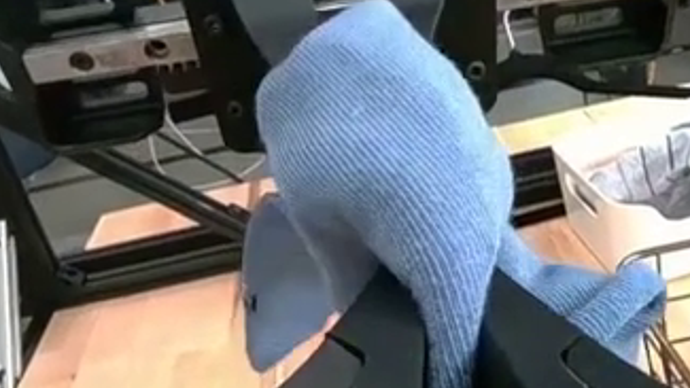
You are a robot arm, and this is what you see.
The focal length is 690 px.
Q: i need the depth for pixel 153,96
[centimetres] Answer in JSON.
A: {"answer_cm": 20.4}
Q: i need the depth for pixel 633,28
[centimetres] Answer in JSON.
A: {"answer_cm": 19.8}
Q: i need the depth for pixel 296,128
[centimetres] Answer in JSON.
A: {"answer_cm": 10.1}
